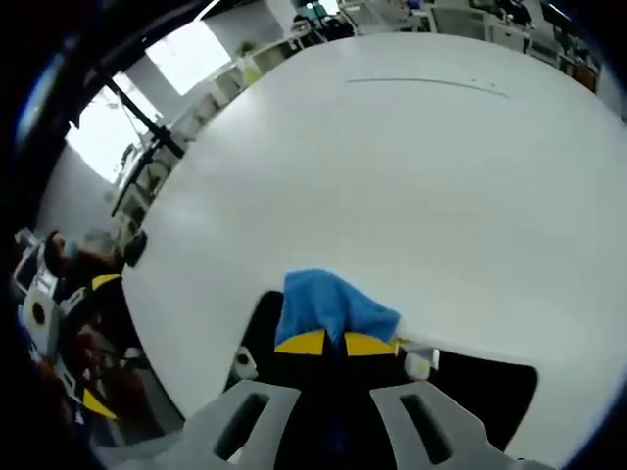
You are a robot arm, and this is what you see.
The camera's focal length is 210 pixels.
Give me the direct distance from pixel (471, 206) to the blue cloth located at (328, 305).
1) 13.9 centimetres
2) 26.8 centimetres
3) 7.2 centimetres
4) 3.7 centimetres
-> 1) 13.9 centimetres
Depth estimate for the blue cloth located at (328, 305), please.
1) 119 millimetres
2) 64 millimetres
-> 1) 119 millimetres
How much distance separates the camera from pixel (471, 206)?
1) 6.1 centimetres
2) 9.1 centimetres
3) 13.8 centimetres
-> 3) 13.8 centimetres
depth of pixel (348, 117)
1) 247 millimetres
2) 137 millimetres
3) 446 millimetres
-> 1) 247 millimetres
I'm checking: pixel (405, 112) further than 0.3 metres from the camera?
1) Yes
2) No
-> 2) No
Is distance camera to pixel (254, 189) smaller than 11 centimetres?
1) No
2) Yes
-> 1) No
